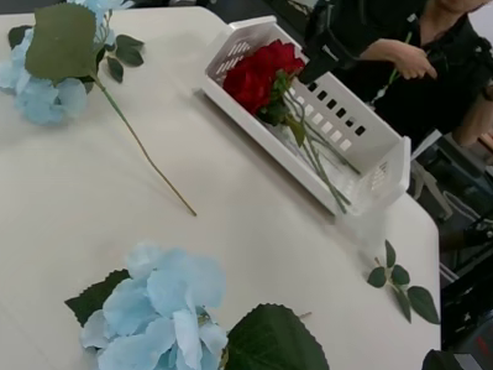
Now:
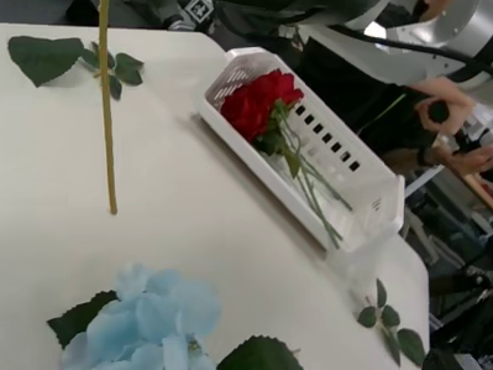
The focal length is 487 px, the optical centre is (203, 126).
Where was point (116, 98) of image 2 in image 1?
[118, 81]
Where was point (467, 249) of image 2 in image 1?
[482, 202]
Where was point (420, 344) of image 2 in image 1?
[431, 300]
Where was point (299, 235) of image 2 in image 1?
[307, 203]
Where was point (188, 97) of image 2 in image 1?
[190, 73]
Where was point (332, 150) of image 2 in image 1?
[338, 116]
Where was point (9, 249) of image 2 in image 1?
[24, 236]
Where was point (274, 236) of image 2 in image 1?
[282, 206]
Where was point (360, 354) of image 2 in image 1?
[370, 313]
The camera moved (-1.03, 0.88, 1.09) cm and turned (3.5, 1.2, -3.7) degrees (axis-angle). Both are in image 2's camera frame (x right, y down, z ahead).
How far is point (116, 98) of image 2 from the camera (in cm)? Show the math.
Match in image 1: (118, 81)
Lens distortion: small
Corrected for the turn = (118, 81) rotated by (-3.5, -1.2, 3.7) degrees = (110, 105)
Shift in y = 105 - 98 = 7 px, too small to triangulate
Depth ≈ 66.4 cm
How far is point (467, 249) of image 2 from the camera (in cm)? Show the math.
Match in image 1: (482, 202)
Lens distortion: small
Corrected for the turn = (482, 202) rotated by (-3.5, -1.2, 3.7) degrees = (466, 249)
Shift in x = 466 - 467 = -1 px, too small to triangulate
Depth ≈ 390.2 cm
